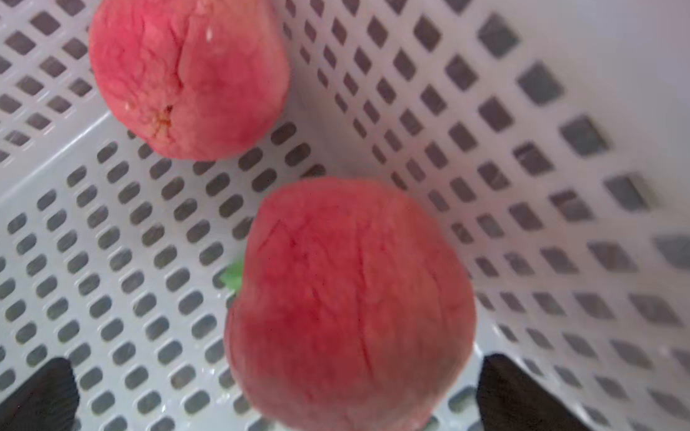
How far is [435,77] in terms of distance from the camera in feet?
0.302

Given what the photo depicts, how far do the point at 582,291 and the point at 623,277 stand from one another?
0.014 meters

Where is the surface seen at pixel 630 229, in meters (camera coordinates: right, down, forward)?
(0.045, 0.001, 0.079)

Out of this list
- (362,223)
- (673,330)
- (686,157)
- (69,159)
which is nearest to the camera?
(686,157)

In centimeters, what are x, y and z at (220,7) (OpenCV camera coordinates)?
(-3.4, -5.3, 10.5)

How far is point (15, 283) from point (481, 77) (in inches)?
7.41

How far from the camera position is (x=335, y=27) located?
0.112 m

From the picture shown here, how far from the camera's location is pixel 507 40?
71 mm

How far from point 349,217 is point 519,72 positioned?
5.0 cm

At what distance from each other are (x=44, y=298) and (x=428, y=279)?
153 millimetres

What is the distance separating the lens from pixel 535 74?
0.072 metres

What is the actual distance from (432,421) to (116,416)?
0.117 metres

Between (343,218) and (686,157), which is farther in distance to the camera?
(343,218)

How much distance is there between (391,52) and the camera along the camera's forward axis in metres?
0.098

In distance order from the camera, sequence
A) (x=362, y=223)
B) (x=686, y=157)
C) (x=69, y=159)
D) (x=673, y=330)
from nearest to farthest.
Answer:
(x=686, y=157) → (x=673, y=330) → (x=362, y=223) → (x=69, y=159)

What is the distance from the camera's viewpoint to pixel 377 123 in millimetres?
130

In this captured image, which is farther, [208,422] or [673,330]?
[208,422]

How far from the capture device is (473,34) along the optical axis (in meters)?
0.076

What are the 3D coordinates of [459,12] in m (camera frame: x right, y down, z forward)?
(0.020, -0.034, 0.075)

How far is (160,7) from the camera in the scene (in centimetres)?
10.0

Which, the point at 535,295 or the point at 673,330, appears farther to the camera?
the point at 535,295

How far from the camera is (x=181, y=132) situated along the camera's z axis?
0.114 metres
